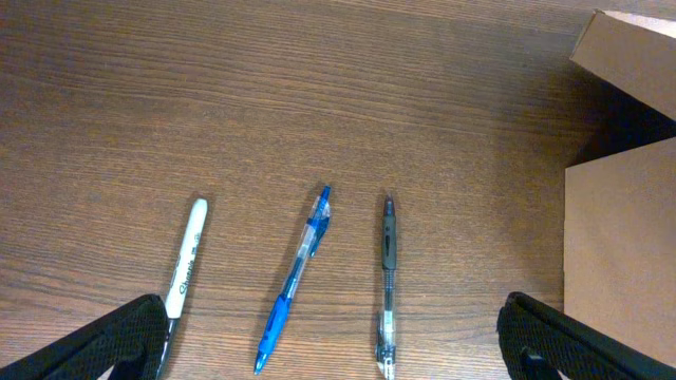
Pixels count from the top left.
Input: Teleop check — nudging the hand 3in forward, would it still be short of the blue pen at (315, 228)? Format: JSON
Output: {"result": true}
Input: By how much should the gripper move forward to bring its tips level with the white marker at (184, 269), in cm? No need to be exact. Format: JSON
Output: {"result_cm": 12}
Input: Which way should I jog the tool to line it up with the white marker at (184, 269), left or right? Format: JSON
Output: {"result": "left"}
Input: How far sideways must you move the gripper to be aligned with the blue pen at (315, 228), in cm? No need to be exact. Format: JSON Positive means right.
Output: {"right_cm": -2}
